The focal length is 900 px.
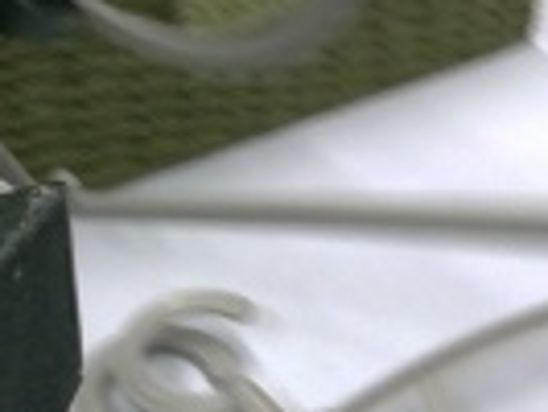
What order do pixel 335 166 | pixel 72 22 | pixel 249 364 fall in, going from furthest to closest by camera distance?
1. pixel 335 166
2. pixel 249 364
3. pixel 72 22

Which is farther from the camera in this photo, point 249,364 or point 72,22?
point 249,364

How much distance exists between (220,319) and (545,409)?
5.47 inches

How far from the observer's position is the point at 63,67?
41.7cm

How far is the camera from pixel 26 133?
42.6 centimetres

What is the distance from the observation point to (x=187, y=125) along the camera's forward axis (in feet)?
1.518

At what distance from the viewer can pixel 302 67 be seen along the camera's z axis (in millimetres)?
478

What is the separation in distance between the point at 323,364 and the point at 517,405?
78 millimetres

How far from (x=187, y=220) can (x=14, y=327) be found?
355 mm

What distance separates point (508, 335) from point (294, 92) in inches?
7.80

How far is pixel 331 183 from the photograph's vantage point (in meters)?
0.454

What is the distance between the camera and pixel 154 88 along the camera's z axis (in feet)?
1.458

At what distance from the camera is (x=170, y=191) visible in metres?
0.460

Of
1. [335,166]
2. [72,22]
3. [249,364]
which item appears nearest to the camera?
[72,22]

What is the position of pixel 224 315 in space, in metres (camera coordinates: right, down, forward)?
(-0.019, 0.044, 0.364)

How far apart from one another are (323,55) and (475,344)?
0.659 feet

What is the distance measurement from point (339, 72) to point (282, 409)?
0.748 ft

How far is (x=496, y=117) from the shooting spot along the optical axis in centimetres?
48.9

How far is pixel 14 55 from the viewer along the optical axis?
40.3 cm

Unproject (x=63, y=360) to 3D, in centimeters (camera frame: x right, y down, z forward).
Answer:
(-2.2, 1.6, 9.7)

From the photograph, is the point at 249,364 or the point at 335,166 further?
the point at 335,166

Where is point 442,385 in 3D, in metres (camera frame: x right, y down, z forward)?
(0.062, 0.065, 0.324)
